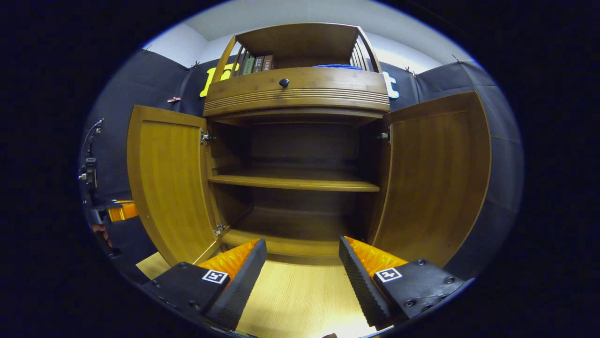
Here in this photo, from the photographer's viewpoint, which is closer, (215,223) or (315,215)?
(215,223)

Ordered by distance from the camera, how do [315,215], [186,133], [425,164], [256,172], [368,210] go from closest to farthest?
[425,164], [186,133], [368,210], [256,172], [315,215]

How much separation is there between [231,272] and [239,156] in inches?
26.48

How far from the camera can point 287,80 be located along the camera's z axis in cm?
34.1

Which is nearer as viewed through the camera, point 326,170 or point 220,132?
point 220,132

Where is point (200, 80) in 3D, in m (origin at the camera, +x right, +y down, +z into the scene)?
(-0.790, -0.824, 0.766)

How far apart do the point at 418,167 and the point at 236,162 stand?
68.4cm

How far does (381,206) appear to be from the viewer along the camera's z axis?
38.5 cm

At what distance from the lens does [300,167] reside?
76.7 cm

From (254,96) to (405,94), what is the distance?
3.839ft

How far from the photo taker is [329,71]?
0.335m

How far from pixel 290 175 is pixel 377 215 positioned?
1.125ft

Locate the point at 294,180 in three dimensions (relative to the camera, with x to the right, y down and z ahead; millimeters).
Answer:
(-22, 30, 479)

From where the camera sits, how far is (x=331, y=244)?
54.3 cm

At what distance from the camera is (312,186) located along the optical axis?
421mm

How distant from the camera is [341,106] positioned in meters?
0.353

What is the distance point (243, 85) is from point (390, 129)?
17.75 inches

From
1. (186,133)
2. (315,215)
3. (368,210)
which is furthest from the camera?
(315,215)

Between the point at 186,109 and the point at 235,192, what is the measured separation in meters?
0.863

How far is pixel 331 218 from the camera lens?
2.583ft

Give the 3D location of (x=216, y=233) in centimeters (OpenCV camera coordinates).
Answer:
(-34.0, 27.4, 49.0)

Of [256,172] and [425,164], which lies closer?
[425,164]

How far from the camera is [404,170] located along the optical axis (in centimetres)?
28.7
